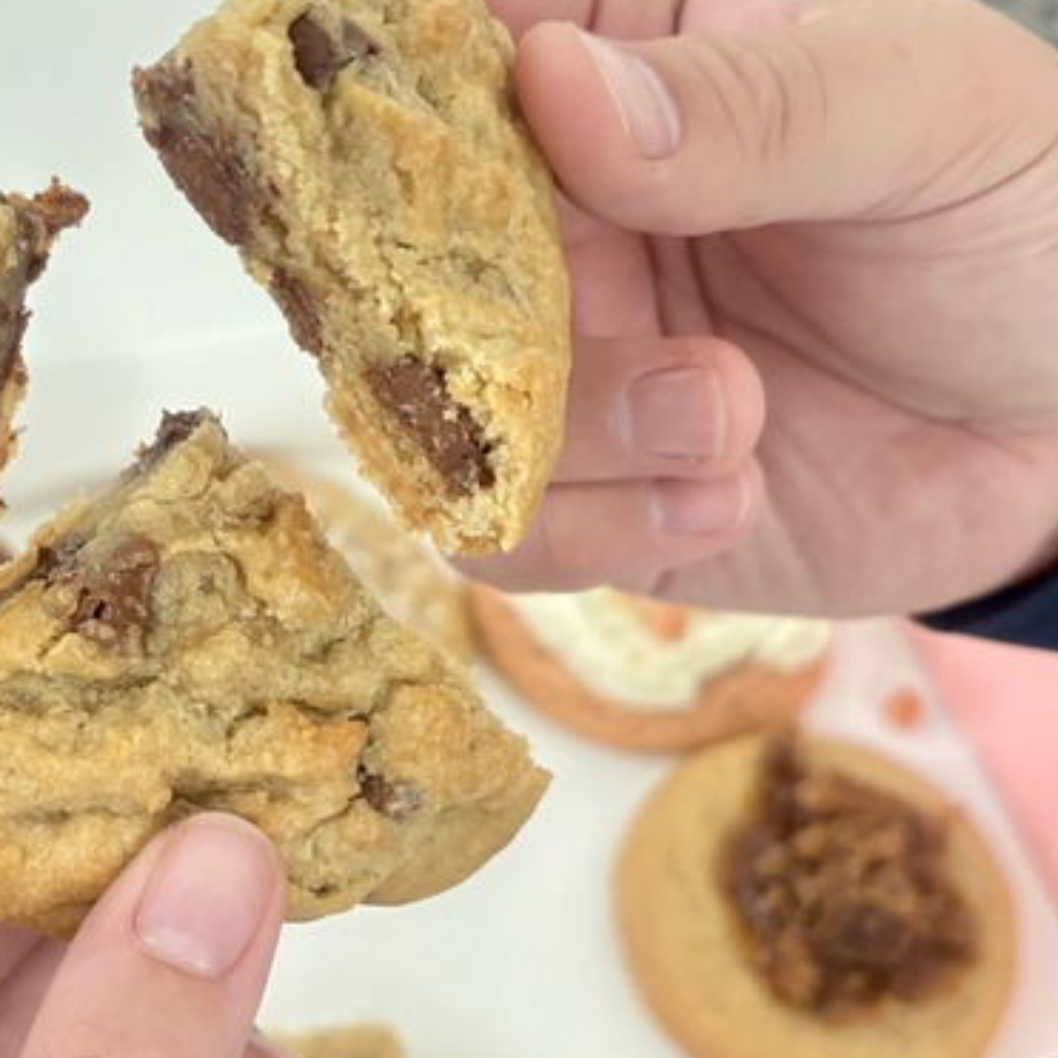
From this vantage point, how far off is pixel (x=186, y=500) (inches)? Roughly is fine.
About 11 inches from the camera.
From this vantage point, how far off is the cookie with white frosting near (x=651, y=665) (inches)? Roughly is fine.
About 17 inches from the camera.
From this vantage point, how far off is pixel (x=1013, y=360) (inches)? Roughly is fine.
About 14 inches from the camera.
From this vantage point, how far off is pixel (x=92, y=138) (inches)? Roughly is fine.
About 18 inches from the camera.
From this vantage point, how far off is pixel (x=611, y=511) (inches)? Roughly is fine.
About 14 inches from the camera.
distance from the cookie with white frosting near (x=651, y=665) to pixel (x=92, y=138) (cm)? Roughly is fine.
roughly 15 centimetres
